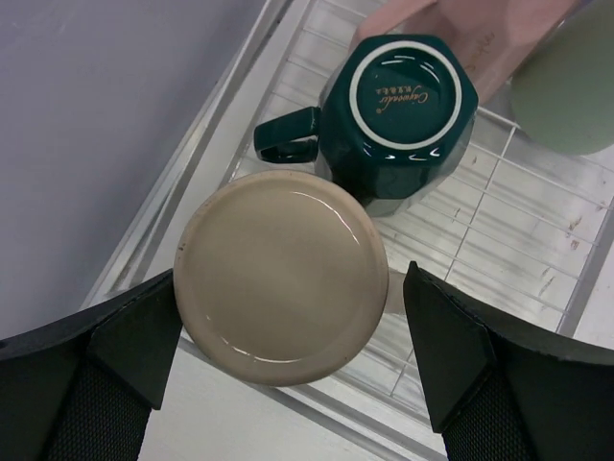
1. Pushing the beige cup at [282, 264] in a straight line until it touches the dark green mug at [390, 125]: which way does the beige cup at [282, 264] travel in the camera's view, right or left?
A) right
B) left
A
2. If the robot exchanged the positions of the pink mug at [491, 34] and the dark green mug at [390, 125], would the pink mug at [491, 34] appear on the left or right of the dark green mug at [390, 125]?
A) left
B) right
A
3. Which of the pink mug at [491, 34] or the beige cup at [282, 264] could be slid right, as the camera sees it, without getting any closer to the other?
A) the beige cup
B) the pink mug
B
